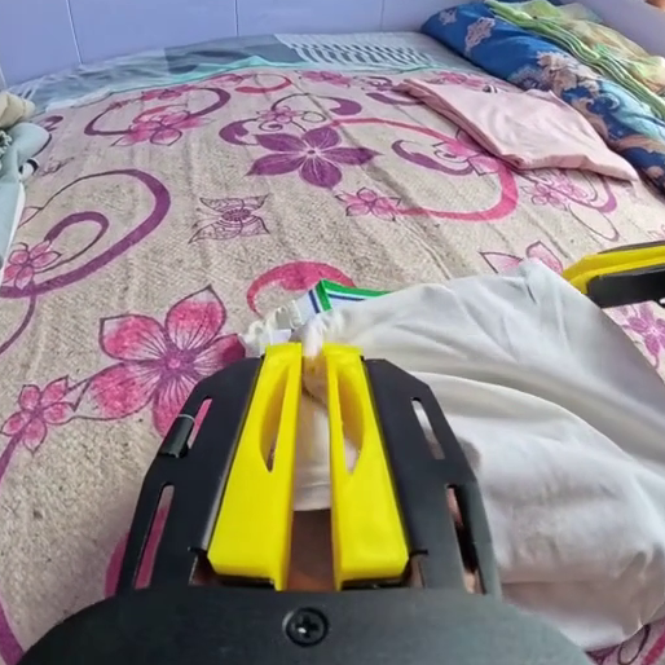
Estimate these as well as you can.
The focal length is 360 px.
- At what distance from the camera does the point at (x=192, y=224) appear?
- 37.2 centimetres.
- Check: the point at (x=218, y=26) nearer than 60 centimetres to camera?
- No.
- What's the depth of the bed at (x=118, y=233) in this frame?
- 35.3 centimetres.
